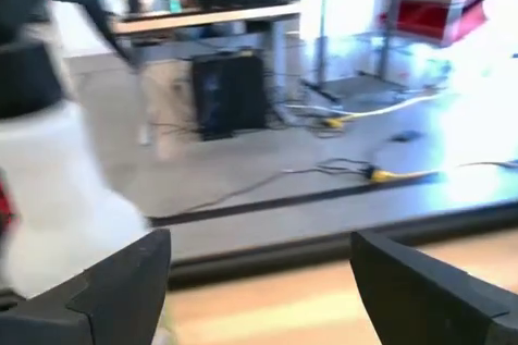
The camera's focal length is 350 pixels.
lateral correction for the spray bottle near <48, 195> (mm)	left by 79
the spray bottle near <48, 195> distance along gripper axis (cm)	3
